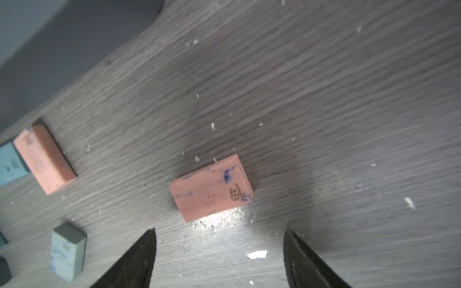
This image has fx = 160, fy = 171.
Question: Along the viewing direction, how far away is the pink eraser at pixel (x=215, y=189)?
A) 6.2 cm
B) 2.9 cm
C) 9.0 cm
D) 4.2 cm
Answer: C) 9.0 cm

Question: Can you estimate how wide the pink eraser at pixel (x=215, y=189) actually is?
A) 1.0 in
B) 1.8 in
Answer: A) 1.0 in

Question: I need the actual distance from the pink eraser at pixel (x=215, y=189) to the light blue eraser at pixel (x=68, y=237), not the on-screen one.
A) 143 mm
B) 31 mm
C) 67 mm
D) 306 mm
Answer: A) 143 mm

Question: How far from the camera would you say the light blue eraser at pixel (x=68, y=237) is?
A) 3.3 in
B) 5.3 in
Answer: B) 5.3 in

